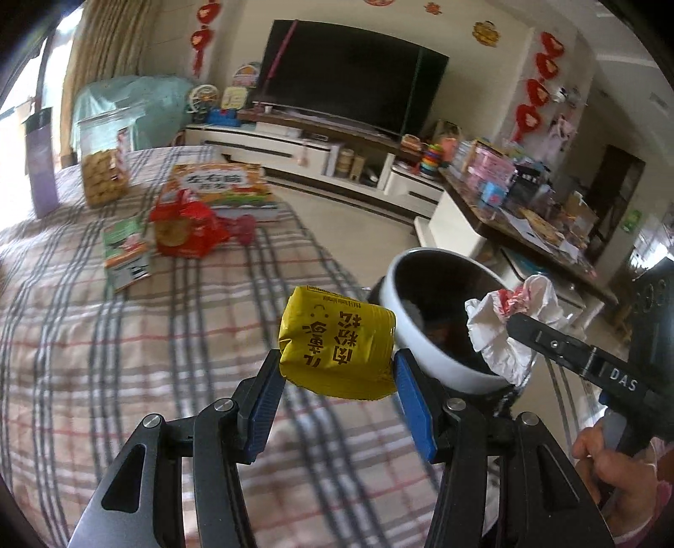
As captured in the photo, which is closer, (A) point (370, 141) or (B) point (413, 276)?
(B) point (413, 276)

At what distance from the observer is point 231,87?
1360 mm

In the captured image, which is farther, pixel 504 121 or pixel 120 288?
pixel 504 121

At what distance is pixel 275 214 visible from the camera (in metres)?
0.315

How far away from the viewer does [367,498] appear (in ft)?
0.424

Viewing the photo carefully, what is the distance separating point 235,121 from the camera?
57.04 inches

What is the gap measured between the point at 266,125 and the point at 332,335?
1.804m

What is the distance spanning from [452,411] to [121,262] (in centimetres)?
26.0

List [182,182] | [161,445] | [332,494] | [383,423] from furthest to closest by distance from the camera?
[182,182] > [383,423] > [332,494] > [161,445]

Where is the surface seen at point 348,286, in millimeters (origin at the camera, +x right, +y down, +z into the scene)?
(7, -3, 255)

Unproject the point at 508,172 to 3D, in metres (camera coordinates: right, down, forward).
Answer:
(0.759, -0.528, 0.911)

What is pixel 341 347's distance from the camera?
0.356 feet

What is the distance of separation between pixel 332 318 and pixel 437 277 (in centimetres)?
28.3

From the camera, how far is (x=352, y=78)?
4.157ft

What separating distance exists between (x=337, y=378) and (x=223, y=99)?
7.027 feet

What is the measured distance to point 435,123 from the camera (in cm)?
152.6

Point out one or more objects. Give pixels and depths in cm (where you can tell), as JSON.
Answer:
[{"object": "round white trash bin", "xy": [405, 337], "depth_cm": 22.4}, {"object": "yellow snack packet", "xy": [337, 342], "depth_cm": 10.8}, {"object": "picture book", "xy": [223, 186], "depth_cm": 32.3}, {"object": "purple bottle", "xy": [40, 169]}, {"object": "green booklet", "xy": [127, 249], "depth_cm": 18.0}, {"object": "plaid-covered table", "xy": [127, 358], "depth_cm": 14.4}]

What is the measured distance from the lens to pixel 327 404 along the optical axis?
17.5cm
